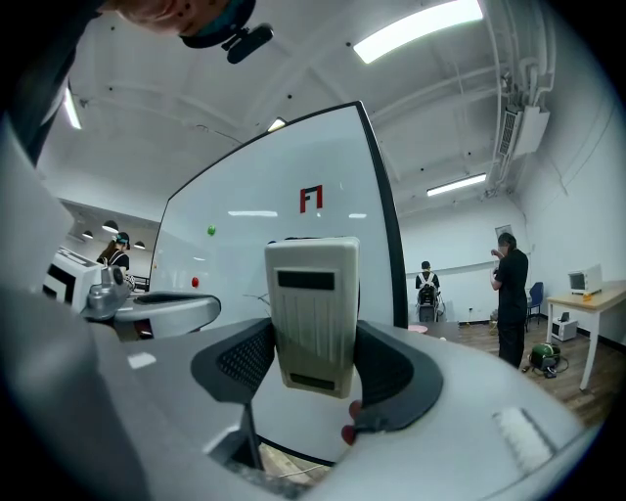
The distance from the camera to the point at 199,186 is 0.51 metres.
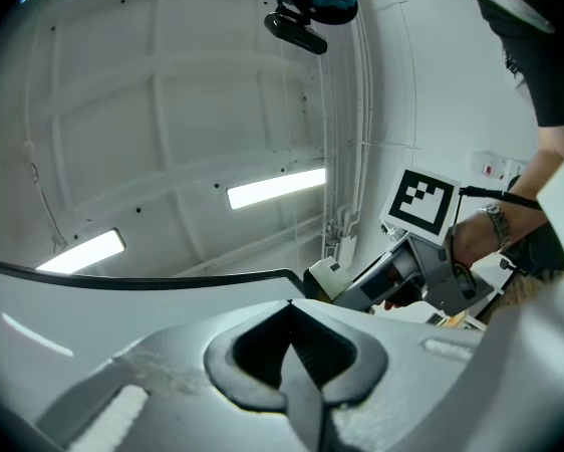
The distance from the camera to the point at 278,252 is 2.53 metres.
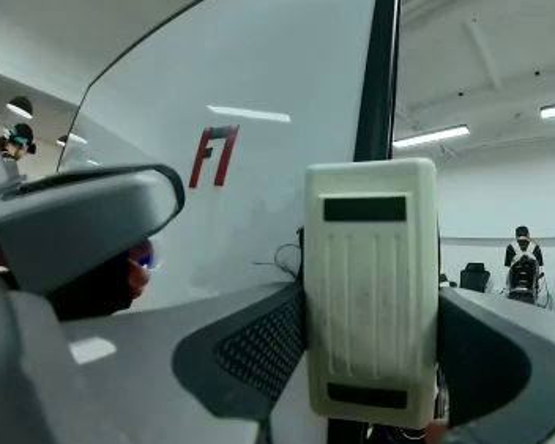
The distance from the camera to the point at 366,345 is 0.08 metres.
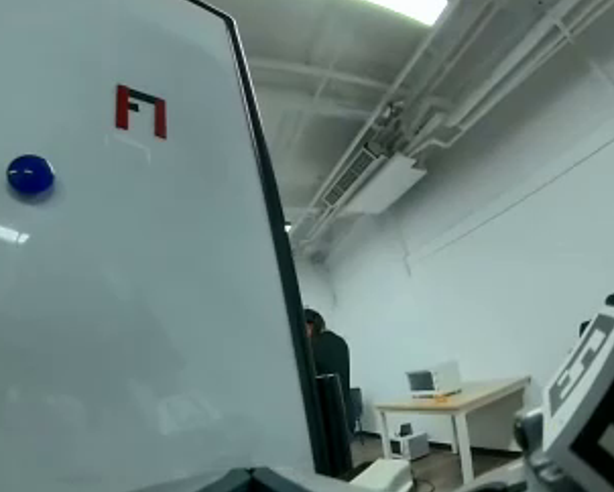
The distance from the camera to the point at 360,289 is 4.44 metres.
